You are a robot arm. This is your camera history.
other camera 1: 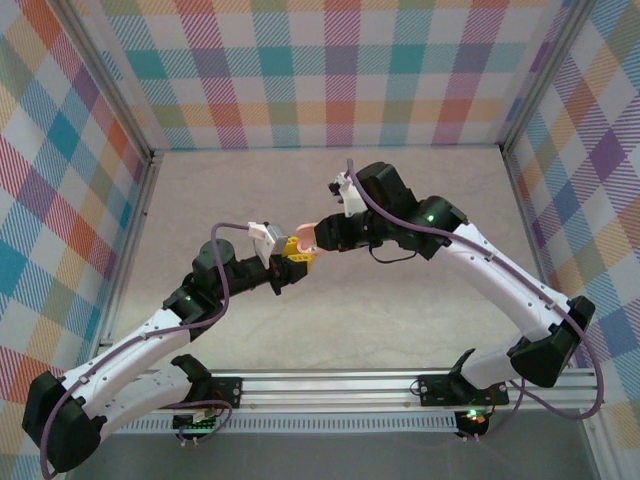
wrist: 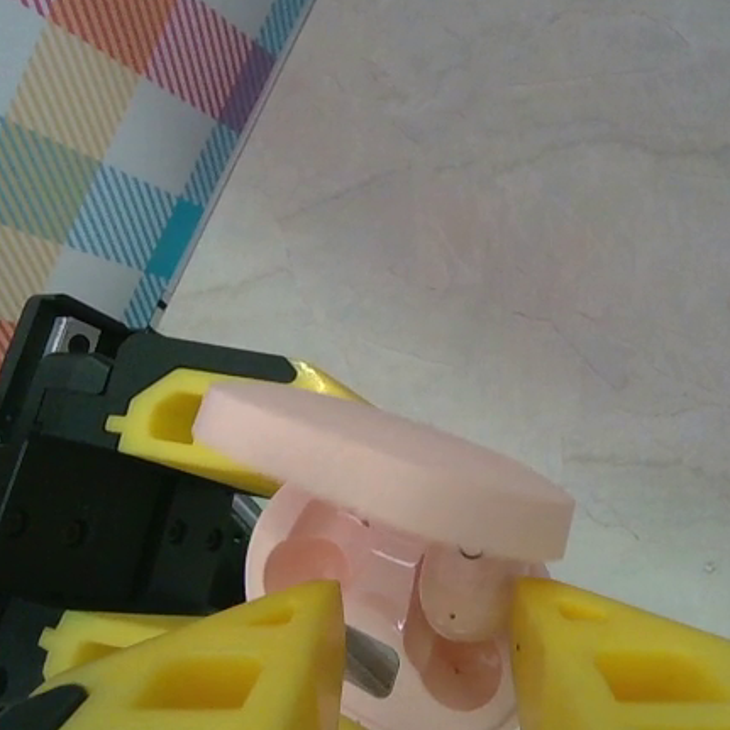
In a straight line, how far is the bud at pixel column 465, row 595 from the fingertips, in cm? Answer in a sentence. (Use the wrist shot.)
The straight-line distance between the gripper tips and the bud at pixel column 465, row 595 is 0.7 centimeters.
